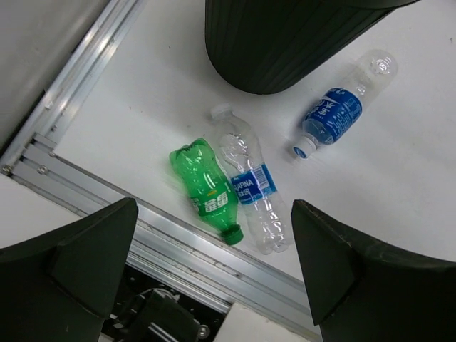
[request] Is the green bottle at 203,187 narrow enough to be grasped by fingers that can open only to 9 cm?
[reply] Yes
[request] As the image shows it, is the green bottle at 203,187 left or right of the blue-labelled bottle at 335,115?
[reply] Left
[request] Which way does the green bottle at 203,187 have to go in the picture to reach the blue-labelled bottle at 335,115? Up or down?
[reply] Up
